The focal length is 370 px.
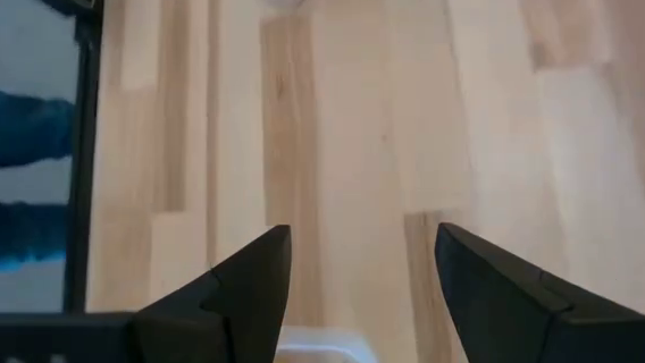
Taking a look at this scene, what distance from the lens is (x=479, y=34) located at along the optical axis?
23.3cm

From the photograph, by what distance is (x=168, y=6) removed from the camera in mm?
297

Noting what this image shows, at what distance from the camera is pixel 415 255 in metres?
0.220

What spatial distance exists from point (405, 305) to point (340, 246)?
52 millimetres

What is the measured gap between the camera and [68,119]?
29.8cm

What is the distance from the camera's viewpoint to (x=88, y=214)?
28.1 centimetres

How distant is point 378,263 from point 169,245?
0.146 metres

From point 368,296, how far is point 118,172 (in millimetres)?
207

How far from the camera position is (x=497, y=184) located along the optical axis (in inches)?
8.50

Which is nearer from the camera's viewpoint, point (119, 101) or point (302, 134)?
point (302, 134)

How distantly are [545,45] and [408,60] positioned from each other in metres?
0.084

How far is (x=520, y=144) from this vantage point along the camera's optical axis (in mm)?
217

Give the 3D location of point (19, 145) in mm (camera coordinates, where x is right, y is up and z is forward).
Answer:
(-251, 30, 306)

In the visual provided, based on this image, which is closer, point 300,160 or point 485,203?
point 485,203

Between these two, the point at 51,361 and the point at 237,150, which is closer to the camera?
the point at 51,361

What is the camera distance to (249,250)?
8.6 cm

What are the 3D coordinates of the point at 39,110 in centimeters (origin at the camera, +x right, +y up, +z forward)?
(-23.6, 5.9, 30.6)

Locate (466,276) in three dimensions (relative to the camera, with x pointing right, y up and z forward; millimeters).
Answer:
(33, -22, 85)

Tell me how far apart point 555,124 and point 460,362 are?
149 millimetres

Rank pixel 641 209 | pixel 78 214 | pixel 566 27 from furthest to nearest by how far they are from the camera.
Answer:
1. pixel 78 214
2. pixel 566 27
3. pixel 641 209

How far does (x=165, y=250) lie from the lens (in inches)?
10.25

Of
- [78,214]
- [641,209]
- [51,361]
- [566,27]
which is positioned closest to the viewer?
[51,361]

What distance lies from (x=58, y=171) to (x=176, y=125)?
0.354 feet
